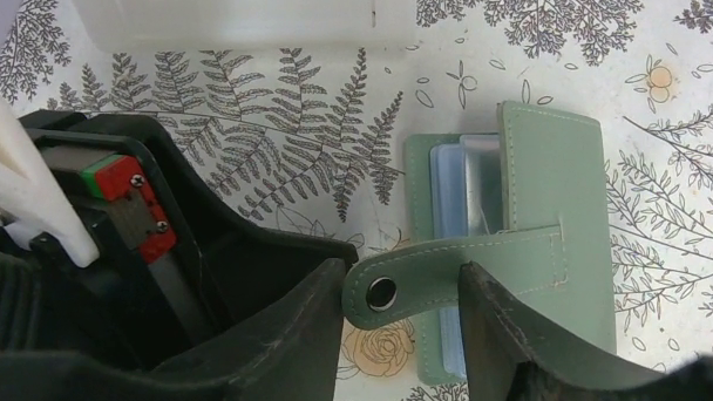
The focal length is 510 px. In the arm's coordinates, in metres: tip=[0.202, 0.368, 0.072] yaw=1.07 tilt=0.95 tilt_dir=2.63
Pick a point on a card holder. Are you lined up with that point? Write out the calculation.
Card holder: at (545, 258)
Where the gripper would land if it went straight down: (400, 274)
Gap right in the picture ≈ 0.049 m
Gap up in the picture ≈ 0.004 m
Picture right, in the arm's axes = (cos(yaw), sin(yaw)) = (cos(1.07), sin(1.07)) = (0.480, 0.877)
Picture up, in the arm's axes = (-sin(yaw), cos(yaw)) = (-0.877, 0.480)
Move = gap right × picture right + gap up × picture up = 0.049 × (0.480, 0.877) + 0.004 × (-0.877, 0.480) = (0.020, 0.045) m
New position = tip + move = (0.202, 0.368) + (0.020, 0.045) = (0.222, 0.413) m
Distance to move = √(0.020² + 0.045²) = 0.049 m
Lined up (within 0.02 m)? 0.049 ≥ 0.02, so no
